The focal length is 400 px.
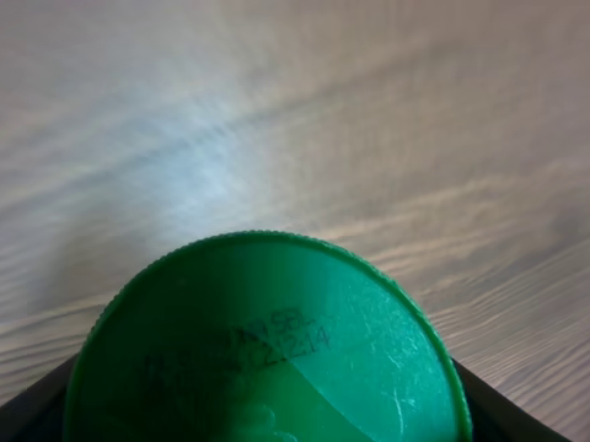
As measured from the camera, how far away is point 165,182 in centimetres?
27.5

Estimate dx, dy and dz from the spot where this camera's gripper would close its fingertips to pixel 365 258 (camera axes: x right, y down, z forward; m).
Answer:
(0.064, -0.004, 0.233)

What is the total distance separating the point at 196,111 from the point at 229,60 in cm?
4.9

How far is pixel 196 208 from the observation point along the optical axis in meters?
0.282

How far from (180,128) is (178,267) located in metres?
0.236

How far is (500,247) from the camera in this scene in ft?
1.248

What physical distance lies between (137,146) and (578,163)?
429 mm

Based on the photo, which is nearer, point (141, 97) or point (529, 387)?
point (141, 97)

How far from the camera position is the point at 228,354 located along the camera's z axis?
6.5cm

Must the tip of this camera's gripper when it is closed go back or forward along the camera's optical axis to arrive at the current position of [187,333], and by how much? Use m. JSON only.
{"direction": "back", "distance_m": 0.029}

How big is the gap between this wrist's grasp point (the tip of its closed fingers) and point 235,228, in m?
0.201

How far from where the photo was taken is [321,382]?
6.6 centimetres

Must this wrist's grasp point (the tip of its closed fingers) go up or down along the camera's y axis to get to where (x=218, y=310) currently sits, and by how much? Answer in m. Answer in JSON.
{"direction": "up", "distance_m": 0.019}

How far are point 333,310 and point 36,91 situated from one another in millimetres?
273

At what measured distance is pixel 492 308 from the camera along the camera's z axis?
0.370 meters

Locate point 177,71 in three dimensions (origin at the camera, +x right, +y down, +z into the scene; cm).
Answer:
(-8.6, -10.9, 28.6)

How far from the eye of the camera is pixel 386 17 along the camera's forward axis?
1.174 feet

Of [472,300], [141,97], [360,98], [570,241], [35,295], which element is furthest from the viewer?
[570,241]

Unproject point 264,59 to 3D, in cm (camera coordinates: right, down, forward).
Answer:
(-2.4, -12.7, 31.2)

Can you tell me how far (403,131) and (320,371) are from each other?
31.7 centimetres

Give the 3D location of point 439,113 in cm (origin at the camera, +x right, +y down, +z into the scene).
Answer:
(12.9, -9.7, 36.9)

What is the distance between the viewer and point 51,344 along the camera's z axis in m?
0.240

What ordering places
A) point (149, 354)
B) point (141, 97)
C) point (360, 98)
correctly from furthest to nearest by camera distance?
point (360, 98), point (141, 97), point (149, 354)

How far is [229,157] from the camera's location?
11.57 inches

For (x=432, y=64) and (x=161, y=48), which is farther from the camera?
(x=432, y=64)

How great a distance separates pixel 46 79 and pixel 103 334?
0.848ft

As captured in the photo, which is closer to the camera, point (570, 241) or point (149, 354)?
point (149, 354)
